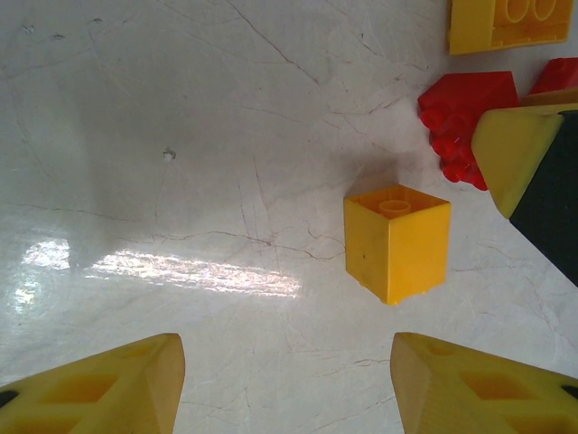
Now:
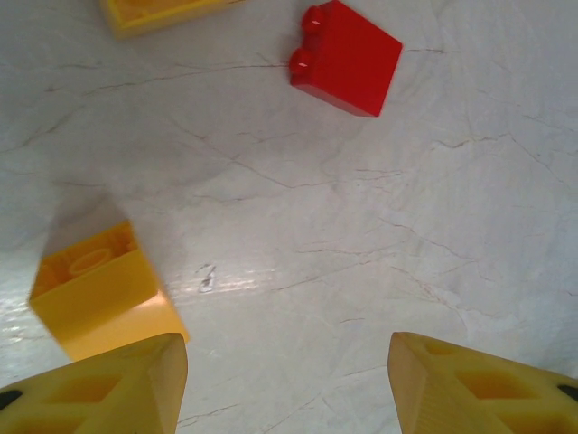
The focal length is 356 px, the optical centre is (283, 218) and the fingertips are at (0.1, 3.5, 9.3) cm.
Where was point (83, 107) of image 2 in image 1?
[407, 95]
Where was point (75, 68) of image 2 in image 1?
[414, 67]
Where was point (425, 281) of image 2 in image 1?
[542, 297]
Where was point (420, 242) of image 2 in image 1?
[548, 262]
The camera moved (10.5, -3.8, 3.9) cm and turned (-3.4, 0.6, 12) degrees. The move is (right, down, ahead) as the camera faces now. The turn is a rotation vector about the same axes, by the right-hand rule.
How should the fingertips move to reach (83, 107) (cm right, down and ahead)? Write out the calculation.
Same point in image 1: (407, 95)
Lens distortion: small
Without the rotation = (407, 95) rotated by (3.4, -0.6, -12) degrees = (375, 48)
Shift in x = 375 − 83 = 292 px
Pixels from centre = 375 − 283 = 92 px
Depth = (focal length × move right − pixels from centre × move ahead) ÷ shift = (356 × 10.5 − 92 × 3.9) ÷ 292 = (3738 − 358.8) ÷ 292 = 3379.2 ÷ 292 = 11.6 cm
Right of the camera = (x − centre x) × depth ÷ focal length = (83 − 283) × 11.6 ÷ 356 = -6.5 cm
Down from the camera = (y − centre y) × depth ÷ focal length = (107 − 218) × 11.6 ÷ 356 = -3.6 cm
Offset = (right, down, depth) − fingertips = (-6.5, -3.6, 11.6) − (0.1, 3.5, 9.3) = (-6.6, -7.1, 2.3) cm
Would closing now pinch that exact spot? no
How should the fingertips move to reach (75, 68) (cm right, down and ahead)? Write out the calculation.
Same point in image 1: (414, 67)
Lens distortion: small
Without the rotation = (414, 67) rotated by (3.4, -0.6, -12) degrees = (376, 18)
Shift in x = 376 − 75 = 301 px
Pixels from centre = 376 − 283 = 93 px
Depth = (focal length × move right − pixels from centre × move ahead) ÷ shift = (356 × 10.5 − 93 × 3.9) ÷ 301 = (3738 − 362.7) ÷ 301 = 3375.3 ÷ 301 = 11.2 cm
Right of the camera ≈ -6.7 cm
Down from the camera ≈ -4.8 cm
Offset = (right, down, depth) − fingertips = (-6.7, -4.8, 11.2) − (0.1, 3.5, 9.3) = (-6.8, -8.3, 1.9) cm
Would closing now pinch that exact spot? no
